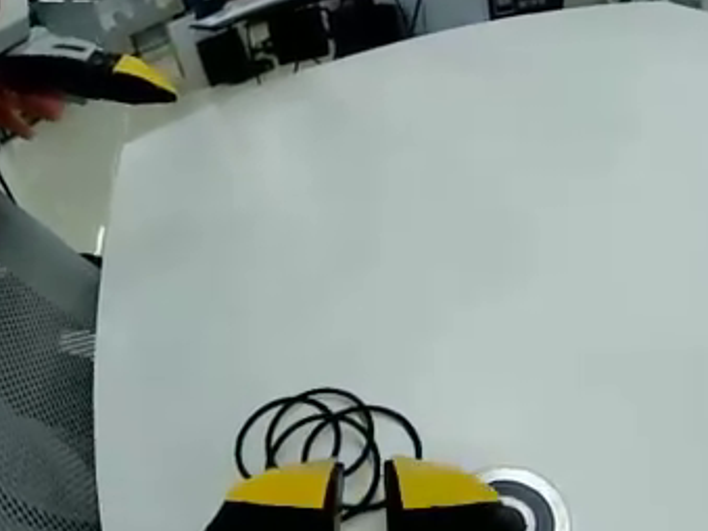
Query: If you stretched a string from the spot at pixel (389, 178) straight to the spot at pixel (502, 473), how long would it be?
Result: 21.5 cm
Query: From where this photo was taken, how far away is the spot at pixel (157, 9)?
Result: 430.0 cm
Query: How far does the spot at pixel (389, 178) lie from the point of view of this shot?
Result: 29.5 cm
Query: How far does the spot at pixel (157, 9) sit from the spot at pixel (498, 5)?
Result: 436.7 cm
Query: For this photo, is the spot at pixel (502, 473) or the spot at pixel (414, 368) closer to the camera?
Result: the spot at pixel (502, 473)
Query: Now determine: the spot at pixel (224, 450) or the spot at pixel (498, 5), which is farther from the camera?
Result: the spot at pixel (498, 5)
